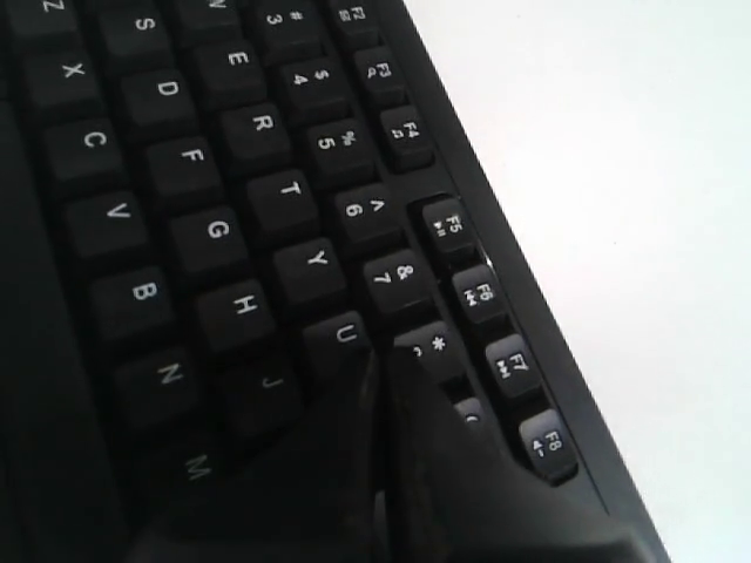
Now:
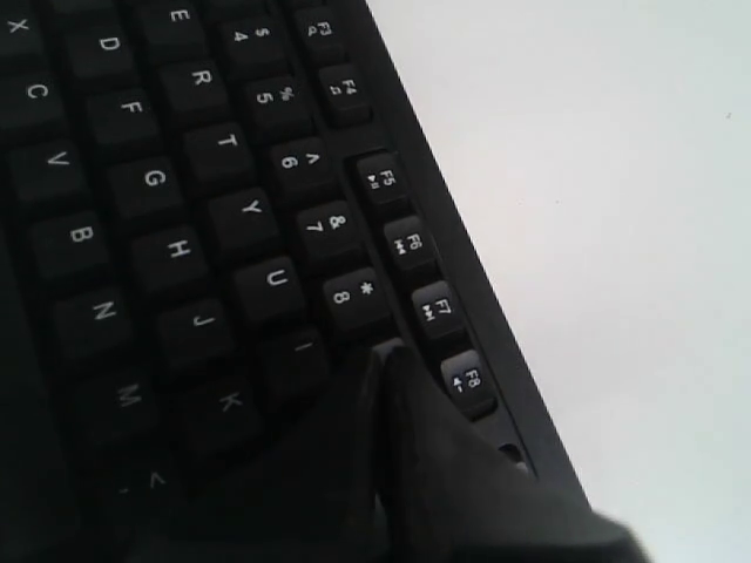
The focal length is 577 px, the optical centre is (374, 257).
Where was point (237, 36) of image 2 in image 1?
[297, 79]
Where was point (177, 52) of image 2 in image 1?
[237, 96]
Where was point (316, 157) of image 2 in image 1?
[380, 204]
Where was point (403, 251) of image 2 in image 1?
[473, 302]
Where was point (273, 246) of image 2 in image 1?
[340, 300]
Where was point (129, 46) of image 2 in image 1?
[188, 90]
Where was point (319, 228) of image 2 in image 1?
[387, 279]
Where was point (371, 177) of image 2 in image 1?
[437, 224]
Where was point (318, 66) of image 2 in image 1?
[379, 108]
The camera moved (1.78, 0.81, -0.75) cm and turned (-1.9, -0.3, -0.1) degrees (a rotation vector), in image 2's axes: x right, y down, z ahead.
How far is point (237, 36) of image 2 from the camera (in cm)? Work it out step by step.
Match in image 1: (297, 79)
Lens distortion: small
Without the rotation = (297, 79) rotated by (1.9, 0.3, 0.1) degrees = (300, 58)
Disparity in x = 300 - 237 = 63 px
Pixels from centre = 300 - 374 = -74 px
Depth = (focal length * move right - pixels from centre * move ahead) / disparity = (577 * 1.78 - (-74) * (-0.75)) / 63 = (1027.06 - 55.5) / 63 = 971.56 / 63 = 15.4 cm
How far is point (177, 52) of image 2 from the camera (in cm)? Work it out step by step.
Match in image 1: (237, 96)
Lens distortion: small
Without the rotation = (237, 96) rotated by (1.9, 0.3, 0.1) degrees = (239, 75)
Disparity in x = 239 - 177 = 62 px
Pixels from centre = 239 - 374 = -135 px
Depth = (focal length * move right - pixels from centre * move ahead) / disparity = (577 * 1.78 - (-135) * (-0.75)) / 62 = (1027.06 - 101.25) / 62 = 925.81 / 62 = 14.9 cm
